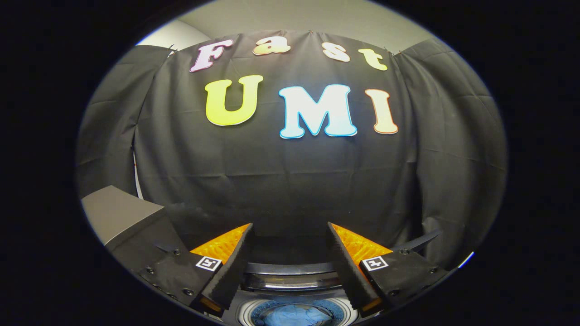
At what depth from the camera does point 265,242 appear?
27.97 inches

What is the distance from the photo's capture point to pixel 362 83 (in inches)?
23.74

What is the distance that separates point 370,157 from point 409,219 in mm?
538

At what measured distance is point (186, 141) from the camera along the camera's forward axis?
1.972ft

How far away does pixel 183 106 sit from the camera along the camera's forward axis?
0.560 metres

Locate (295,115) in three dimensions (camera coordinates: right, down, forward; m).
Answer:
(0.007, -0.278, 0.622)

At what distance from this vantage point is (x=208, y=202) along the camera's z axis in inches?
26.20

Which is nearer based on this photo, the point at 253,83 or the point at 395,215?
the point at 253,83

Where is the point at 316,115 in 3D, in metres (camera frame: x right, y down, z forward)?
(0.102, -0.279, 0.619)

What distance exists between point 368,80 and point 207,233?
1.351 m

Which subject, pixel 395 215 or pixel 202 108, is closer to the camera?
pixel 202 108

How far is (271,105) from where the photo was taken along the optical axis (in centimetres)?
62.1

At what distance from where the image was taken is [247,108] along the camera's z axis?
0.621 meters

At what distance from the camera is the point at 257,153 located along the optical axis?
65.0 cm

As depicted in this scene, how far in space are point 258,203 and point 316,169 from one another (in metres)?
0.331

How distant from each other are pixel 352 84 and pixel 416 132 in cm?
46.4
